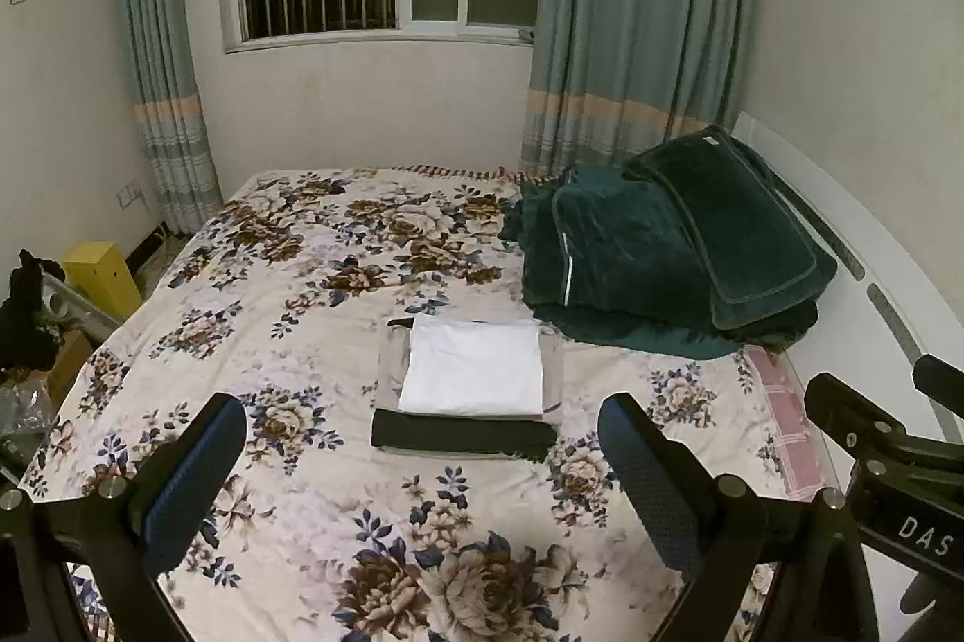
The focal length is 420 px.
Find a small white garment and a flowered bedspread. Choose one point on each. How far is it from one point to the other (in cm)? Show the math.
Small white garment: pixel (466, 368), depth ≈ 66.5 cm
Flowered bedspread: pixel (342, 568), depth ≈ 54.3 cm
Difference in the image plane ≈ 37.1 cm
Depth difference = 66.5 − 54.3 = 12.2 cm
Total distance = √(difference in the image plane² + depth difference²) = √(37.1² + 12.2²) = 39.1 cm
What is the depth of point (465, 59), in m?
1.506
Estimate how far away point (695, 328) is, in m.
0.857
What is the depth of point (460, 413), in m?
0.634
